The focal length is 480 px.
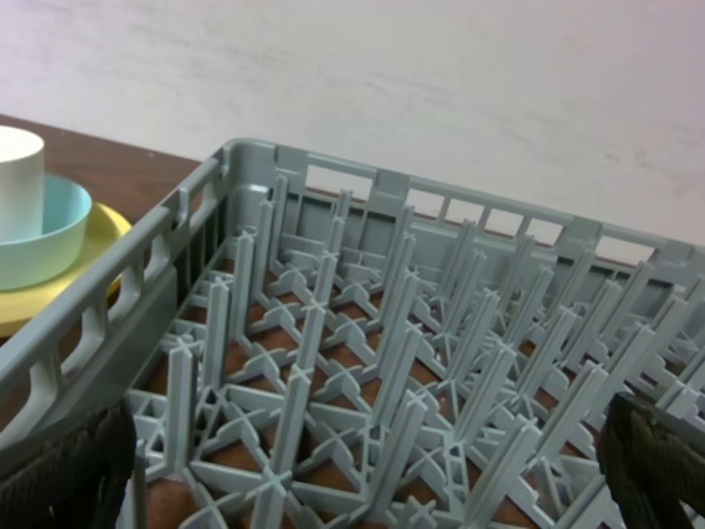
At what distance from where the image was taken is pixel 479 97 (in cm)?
54.7

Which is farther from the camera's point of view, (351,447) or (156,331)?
(156,331)

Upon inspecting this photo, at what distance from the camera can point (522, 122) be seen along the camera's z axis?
1.823ft

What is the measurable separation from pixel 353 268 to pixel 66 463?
1.186ft

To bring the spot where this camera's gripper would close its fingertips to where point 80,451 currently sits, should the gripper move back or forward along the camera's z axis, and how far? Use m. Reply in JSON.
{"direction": "back", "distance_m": 0.019}

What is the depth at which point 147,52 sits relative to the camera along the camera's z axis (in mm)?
555

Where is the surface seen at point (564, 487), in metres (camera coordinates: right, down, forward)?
(0.128, 0.134, 0.283)

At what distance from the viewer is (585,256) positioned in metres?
0.43

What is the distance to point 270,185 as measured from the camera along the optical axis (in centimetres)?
43.6

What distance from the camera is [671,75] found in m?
0.52

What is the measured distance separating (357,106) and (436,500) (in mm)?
440

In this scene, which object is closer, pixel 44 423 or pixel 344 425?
pixel 44 423

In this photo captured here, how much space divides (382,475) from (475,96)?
44.7 cm

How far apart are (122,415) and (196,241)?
27.4cm

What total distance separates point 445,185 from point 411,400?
25.1 cm

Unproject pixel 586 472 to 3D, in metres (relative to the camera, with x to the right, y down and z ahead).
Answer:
(0.149, 0.132, 0.300)

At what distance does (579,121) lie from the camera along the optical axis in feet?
1.80

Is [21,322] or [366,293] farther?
[366,293]

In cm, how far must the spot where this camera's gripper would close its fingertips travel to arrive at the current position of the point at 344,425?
20.4

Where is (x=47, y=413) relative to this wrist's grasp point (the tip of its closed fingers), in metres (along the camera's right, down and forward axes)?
(-0.130, 0.029, 0.107)

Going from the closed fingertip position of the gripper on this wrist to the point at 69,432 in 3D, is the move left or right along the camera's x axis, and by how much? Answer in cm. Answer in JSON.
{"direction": "left", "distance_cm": 4.6}

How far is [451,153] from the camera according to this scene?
581 millimetres

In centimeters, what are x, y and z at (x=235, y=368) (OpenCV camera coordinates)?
(-7.4, 6.6, 30.5)

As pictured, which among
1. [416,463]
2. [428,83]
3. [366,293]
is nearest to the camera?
[416,463]

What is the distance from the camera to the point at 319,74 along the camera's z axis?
0.55 m

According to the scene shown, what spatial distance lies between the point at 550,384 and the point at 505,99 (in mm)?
338

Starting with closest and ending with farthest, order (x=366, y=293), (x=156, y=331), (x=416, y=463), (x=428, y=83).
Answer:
(x=416, y=463) → (x=156, y=331) → (x=366, y=293) → (x=428, y=83)
